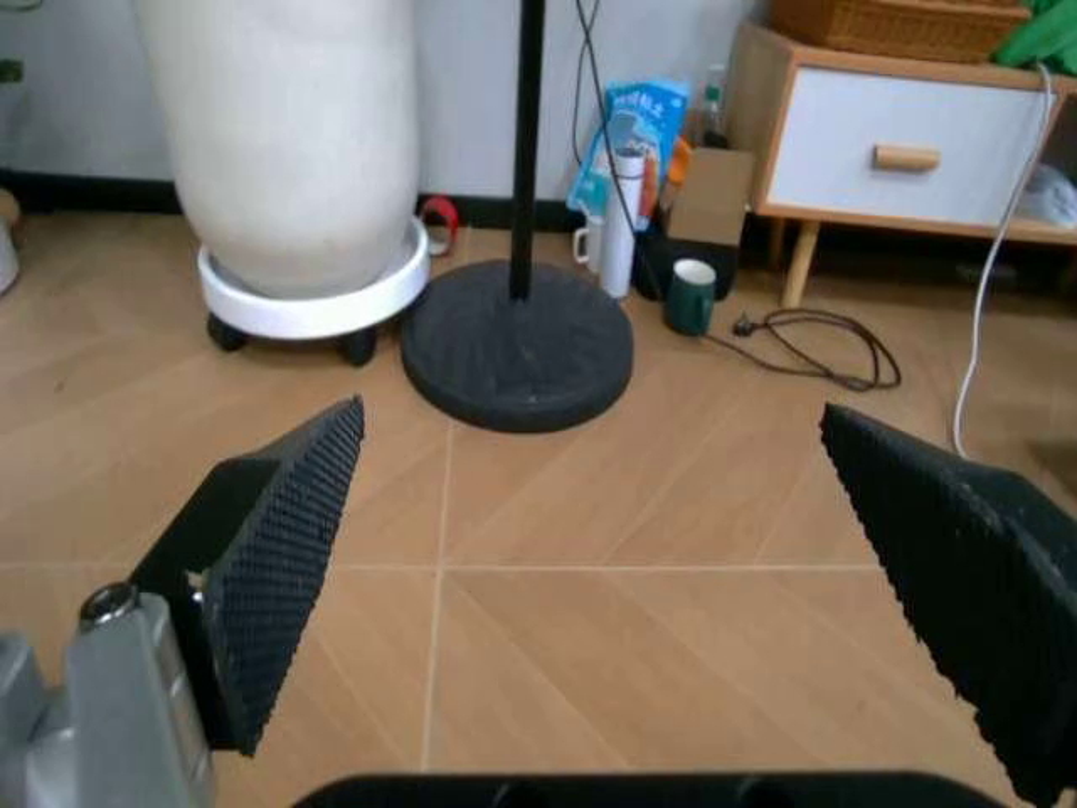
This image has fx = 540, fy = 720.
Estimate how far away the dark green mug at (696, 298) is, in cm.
99.4
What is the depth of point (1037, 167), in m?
1.122
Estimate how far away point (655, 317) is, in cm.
112.5
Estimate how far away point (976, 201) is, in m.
1.049
